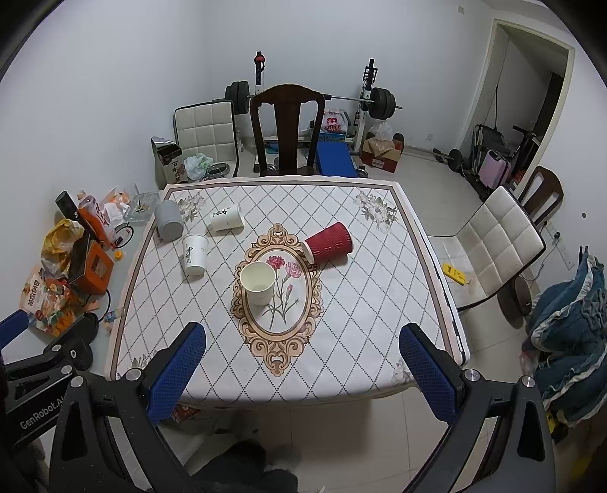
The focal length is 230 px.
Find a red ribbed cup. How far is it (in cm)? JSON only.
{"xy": [329, 244], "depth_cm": 58.0}
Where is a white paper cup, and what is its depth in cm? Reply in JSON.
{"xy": [258, 276], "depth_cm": 49.5}
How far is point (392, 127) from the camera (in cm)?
232.0
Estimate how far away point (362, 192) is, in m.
0.815
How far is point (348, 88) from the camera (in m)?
1.942
